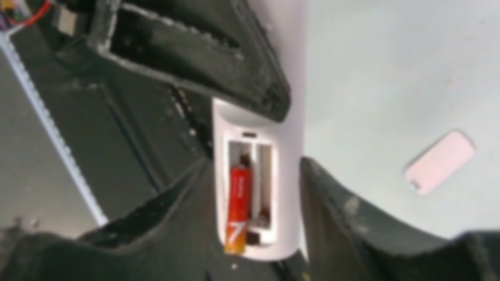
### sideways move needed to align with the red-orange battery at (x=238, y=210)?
9 millimetres left

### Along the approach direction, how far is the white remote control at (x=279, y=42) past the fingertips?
About 44 millimetres

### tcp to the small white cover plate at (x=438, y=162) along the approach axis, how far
About 95 millimetres

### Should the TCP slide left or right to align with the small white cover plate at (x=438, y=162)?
Right

